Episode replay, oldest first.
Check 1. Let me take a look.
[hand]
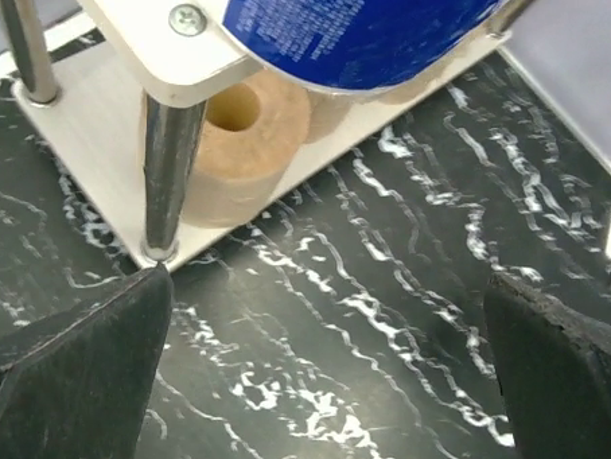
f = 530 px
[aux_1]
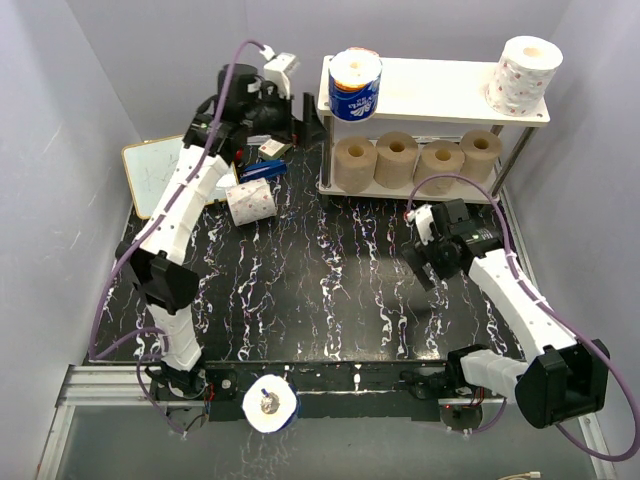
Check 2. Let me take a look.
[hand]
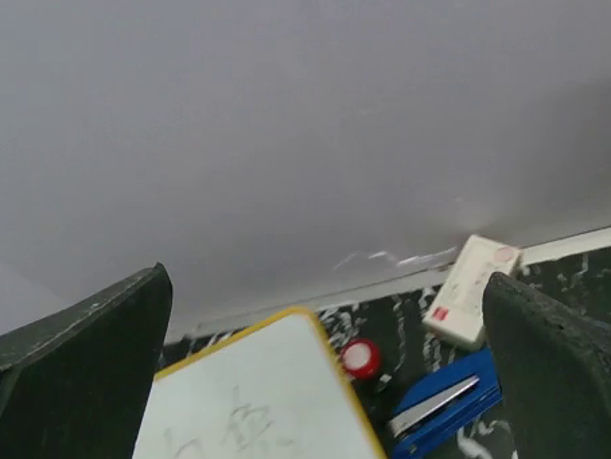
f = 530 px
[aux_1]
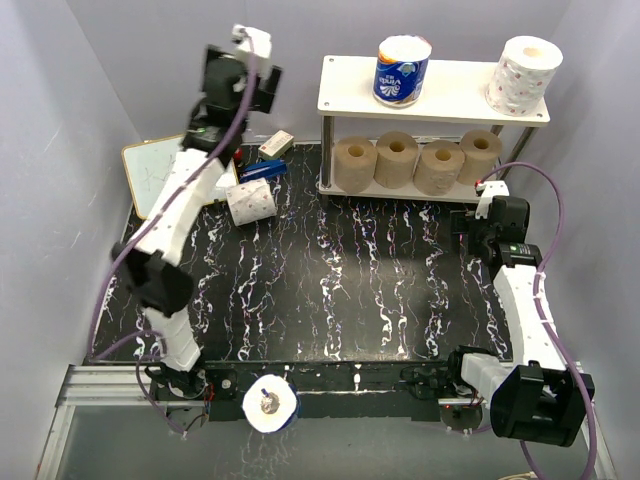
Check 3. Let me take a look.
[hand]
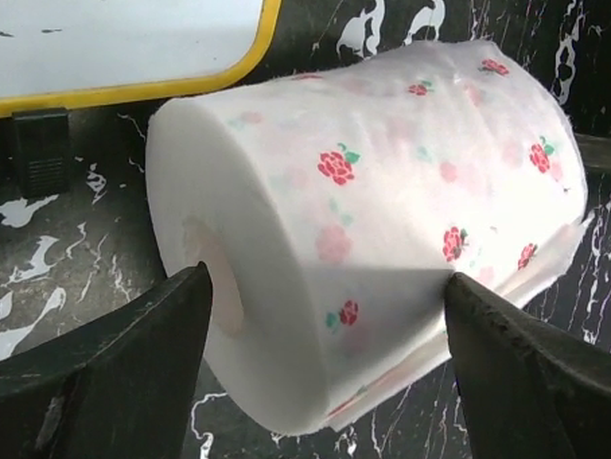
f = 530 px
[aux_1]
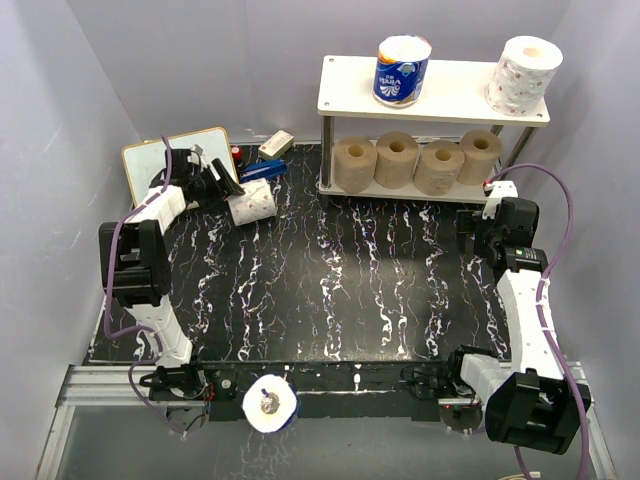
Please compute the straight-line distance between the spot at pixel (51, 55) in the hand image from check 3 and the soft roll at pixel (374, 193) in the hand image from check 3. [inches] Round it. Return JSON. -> {"value_in": 4}
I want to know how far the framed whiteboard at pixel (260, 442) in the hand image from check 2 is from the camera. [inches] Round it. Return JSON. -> {"value_in": 18}
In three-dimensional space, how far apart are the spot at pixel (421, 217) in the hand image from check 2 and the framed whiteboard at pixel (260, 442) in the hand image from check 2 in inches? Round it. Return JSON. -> {"value_in": 10}
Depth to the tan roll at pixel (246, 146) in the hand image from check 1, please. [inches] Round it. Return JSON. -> {"value_in": 14}
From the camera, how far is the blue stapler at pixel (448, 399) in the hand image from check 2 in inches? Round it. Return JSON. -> {"value_in": 19}
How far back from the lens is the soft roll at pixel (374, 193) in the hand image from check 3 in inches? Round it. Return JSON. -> {"value_in": 5}
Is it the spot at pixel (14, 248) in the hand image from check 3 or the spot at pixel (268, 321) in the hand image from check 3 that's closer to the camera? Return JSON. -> {"value": "spot at pixel (268, 321) in the hand image from check 3"}
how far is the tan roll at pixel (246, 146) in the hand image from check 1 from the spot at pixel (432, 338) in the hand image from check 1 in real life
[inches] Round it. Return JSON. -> {"value_in": 12}
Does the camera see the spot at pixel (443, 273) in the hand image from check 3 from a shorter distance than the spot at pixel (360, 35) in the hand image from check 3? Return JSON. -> {"value": true}
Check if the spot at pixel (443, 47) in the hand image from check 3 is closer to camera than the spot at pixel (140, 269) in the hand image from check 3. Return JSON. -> {"value": true}
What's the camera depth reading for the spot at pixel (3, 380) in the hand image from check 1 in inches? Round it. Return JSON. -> {"value_in": 3}
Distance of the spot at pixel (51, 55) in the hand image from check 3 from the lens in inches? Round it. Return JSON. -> {"value_in": 5}
